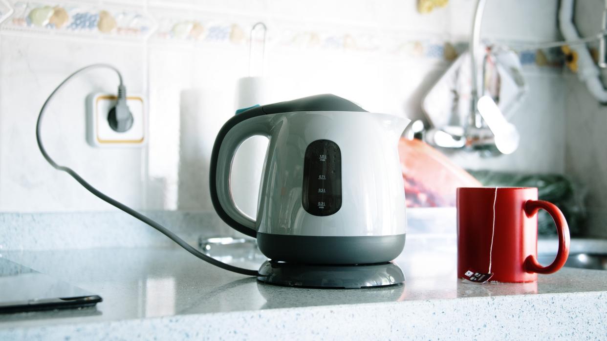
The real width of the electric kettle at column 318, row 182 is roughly 21.1 cm.
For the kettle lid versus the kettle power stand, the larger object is the kettle power stand.
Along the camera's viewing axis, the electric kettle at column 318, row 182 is 84.1 cm out.
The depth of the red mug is 88.0 cm.
